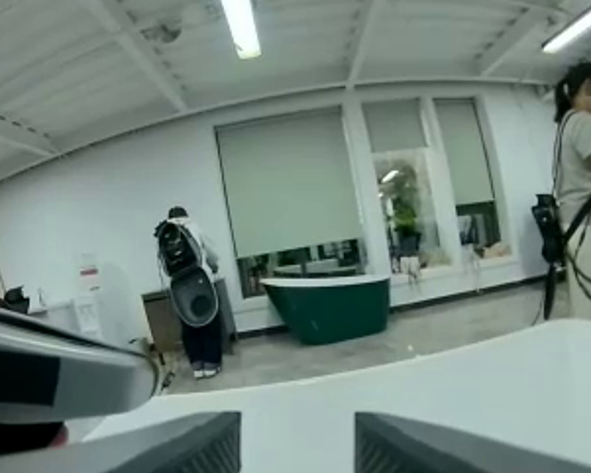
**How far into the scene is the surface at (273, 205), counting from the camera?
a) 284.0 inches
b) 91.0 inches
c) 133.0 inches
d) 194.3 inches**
c

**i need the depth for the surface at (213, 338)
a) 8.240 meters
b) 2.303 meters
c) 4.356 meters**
b

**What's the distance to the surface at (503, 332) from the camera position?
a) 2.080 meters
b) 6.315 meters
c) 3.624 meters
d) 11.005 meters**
a

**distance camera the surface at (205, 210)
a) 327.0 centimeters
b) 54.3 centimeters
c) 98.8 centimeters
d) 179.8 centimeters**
a

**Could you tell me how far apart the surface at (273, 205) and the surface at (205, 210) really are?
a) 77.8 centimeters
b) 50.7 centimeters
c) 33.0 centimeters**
a

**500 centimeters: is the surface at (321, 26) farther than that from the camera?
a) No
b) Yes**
a

